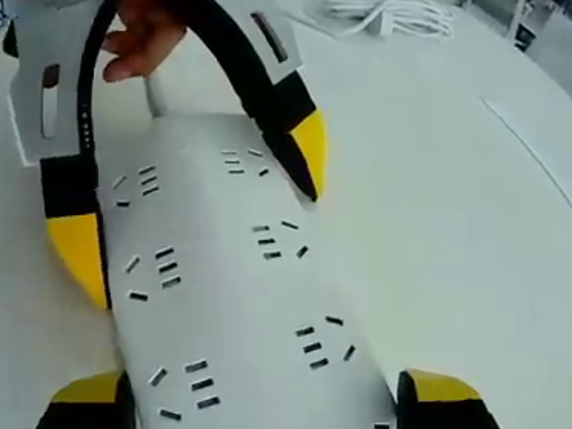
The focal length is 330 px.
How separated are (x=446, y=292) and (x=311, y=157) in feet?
0.350

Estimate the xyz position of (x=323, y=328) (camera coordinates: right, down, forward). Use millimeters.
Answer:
(15, 43, 117)

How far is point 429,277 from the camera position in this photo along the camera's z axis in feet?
0.553

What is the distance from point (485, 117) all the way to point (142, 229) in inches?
13.91

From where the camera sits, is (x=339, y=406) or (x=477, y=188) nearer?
(x=339, y=406)

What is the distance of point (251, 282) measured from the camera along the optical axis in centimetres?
12.0

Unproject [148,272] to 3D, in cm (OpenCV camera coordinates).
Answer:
(-5.4, 2.3, 11.9)

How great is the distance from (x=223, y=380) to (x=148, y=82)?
230 mm

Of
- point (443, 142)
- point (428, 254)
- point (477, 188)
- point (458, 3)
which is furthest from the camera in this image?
point (458, 3)

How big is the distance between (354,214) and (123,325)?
13.4 cm

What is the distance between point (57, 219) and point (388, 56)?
14.27 inches

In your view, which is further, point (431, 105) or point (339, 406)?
point (431, 105)

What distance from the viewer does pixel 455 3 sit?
1837 millimetres

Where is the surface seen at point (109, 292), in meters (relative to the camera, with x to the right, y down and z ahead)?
(-0.076, 0.033, 0.124)

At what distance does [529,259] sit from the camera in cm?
19.4

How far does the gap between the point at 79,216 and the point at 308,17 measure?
379 millimetres

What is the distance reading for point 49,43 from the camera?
2.73 inches

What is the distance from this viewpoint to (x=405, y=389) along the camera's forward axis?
92 millimetres

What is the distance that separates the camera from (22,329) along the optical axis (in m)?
0.110

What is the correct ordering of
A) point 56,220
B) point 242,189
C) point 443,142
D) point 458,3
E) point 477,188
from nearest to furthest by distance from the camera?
1. point 56,220
2. point 242,189
3. point 477,188
4. point 443,142
5. point 458,3

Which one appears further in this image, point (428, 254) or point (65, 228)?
point (428, 254)

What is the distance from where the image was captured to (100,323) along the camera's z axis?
123mm

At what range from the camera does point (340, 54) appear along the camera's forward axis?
31.0 cm
